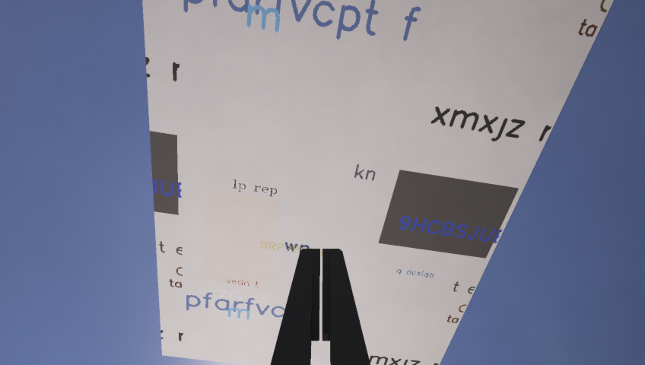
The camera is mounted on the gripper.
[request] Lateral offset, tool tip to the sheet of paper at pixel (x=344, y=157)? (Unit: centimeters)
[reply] Right by 1.3 centimetres
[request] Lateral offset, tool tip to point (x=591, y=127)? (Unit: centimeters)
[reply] Right by 14.1 centimetres
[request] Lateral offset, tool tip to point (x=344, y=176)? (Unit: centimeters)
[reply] Right by 1.2 centimetres
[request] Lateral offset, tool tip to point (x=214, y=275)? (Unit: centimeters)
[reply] Left by 7.1 centimetres
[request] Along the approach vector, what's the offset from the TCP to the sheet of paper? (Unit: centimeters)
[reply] 8.4 centimetres
